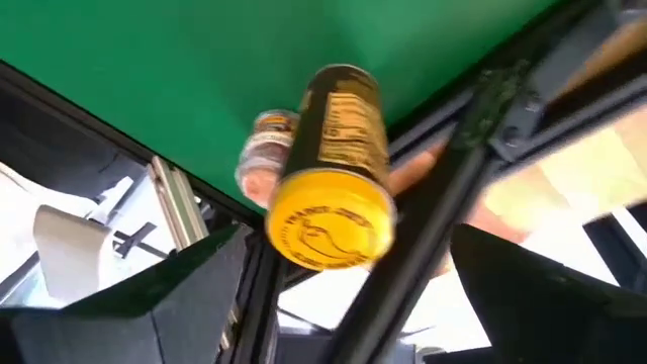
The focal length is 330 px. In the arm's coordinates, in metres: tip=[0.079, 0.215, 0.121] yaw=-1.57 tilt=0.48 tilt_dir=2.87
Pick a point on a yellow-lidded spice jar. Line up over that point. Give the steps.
Yellow-lidded spice jar: pixel (334, 192)
Spot straight below the gripper: (358, 190)
Gap right in the image ~ -0.009 m
Gap up in the image ~ -0.003 m
Image right, in the arm's axes = (cos(yaw), sin(yaw)) = (cos(-1.57), sin(-1.57)) = (0.001, -1.000)
Image up, in the arm's axes = (-sin(yaw), cos(yaw)) = (1.000, 0.001)
Move = gap right * image right + gap up * image up = -0.009 * (0.001, -1.000) + (-0.003) * (1.000, 0.001) = (-0.003, 0.009) m
Goal = tip + move = (0.079, 0.215) + (-0.003, 0.009) = (0.076, 0.224) m
Length of the move = sqrt((-0.003)**2 + 0.009**2) = 0.009 m
Lined up before the move (within 0.02 m)? 0.009 < 0.02, so yes
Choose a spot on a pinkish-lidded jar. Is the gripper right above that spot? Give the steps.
Pinkish-lidded jar: pixel (265, 162)
Spot straight below the gripper: (358, 190)
Gap right in the image ~ -0.053 m
Gap up in the image ~ -0.038 m (measured parallel to the ground, though from here the point appears above the landing spot)
Image right, in the arm's axes = (cos(yaw), sin(yaw)) = (cos(-1.57), sin(-1.57)) = (0.001, -1.000)
Image up, in the arm's axes = (-sin(yaw), cos(yaw)) = (1.000, 0.001)
Move = gap right * image right + gap up * image up = -0.053 * (0.001, -1.000) + (-0.038) * (1.000, 0.001) = (-0.038, 0.053) m
Goal = tip + move = (0.079, 0.215) + (-0.038, 0.053) = (0.041, 0.268) m
Length of the move = sqrt((-0.038)**2 + 0.053**2) = 0.065 m
Lined up (within 0.02 m)? 0.065 >= 0.02, so no
